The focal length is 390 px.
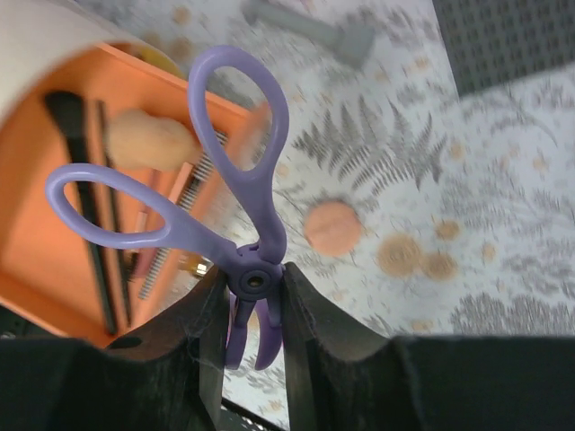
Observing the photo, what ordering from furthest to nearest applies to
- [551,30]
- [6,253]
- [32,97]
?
[551,30] > [6,253] > [32,97]

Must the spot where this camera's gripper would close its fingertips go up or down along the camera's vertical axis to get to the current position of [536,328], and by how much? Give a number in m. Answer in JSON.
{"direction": "down", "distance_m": 0.094}

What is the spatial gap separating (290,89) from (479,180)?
0.218 metres

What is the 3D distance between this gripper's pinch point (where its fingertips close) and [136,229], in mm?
152

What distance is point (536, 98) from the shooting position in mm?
401

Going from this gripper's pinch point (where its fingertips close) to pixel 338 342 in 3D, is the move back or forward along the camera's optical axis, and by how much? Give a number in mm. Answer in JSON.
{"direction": "back", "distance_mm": 76}

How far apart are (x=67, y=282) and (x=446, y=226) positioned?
35.7 cm

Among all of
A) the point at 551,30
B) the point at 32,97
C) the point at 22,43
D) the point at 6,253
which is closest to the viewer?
the point at 22,43

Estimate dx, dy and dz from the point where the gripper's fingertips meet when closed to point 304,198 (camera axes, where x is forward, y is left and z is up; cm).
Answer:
(28.0, -3.0, 3.8)

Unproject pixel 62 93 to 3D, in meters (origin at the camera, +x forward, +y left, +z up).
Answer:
(0.253, 0.154, 0.083)

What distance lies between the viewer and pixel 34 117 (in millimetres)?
255

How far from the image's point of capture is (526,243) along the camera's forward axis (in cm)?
40.8

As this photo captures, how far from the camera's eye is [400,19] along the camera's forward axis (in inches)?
16.17

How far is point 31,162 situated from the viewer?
0.860 feet

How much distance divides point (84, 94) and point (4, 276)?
5.75 inches

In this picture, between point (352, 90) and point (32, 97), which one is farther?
point (352, 90)

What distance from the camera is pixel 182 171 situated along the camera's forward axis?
0.253 m

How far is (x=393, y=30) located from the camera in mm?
412

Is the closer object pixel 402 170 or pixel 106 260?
pixel 106 260

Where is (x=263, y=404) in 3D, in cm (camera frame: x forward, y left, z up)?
(44.4, 2.8, -21.8)

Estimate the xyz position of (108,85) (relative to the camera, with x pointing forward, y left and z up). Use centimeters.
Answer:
(25.7, 12.3, 8.9)

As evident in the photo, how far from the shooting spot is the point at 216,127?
0.259 m

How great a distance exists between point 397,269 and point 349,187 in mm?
102

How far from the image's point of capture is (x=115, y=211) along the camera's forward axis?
266 millimetres

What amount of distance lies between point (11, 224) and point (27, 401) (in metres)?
0.301

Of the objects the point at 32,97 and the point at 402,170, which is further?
the point at 402,170

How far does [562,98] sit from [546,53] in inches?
1.82
